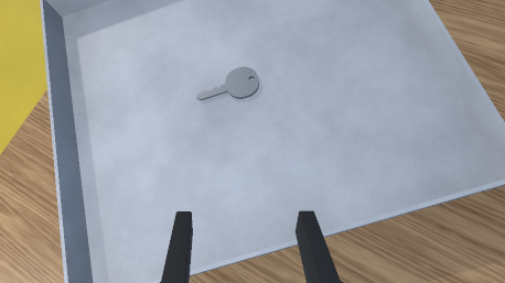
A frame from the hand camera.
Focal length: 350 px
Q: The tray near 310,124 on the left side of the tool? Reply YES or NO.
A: NO
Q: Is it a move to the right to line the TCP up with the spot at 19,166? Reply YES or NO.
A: NO
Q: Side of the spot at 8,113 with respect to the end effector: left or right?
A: left
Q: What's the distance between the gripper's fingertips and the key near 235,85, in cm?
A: 13.1 centimetres
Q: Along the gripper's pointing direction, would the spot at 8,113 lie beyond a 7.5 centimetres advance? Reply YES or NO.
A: YES
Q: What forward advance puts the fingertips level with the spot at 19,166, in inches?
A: 4.5 inches
